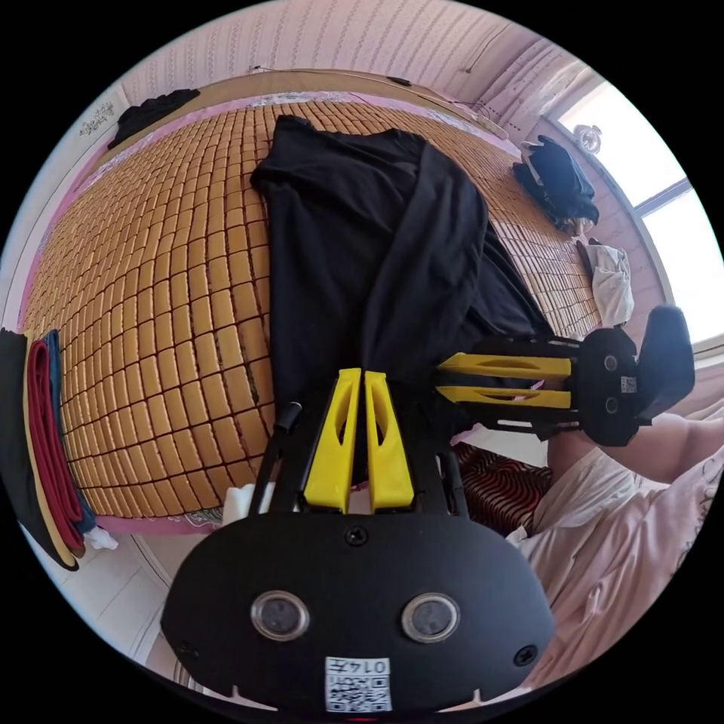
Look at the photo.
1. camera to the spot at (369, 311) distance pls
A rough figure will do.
20 cm
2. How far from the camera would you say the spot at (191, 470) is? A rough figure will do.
15 cm
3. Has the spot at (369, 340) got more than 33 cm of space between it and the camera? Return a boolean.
false
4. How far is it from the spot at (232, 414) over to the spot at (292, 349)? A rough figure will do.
8 cm
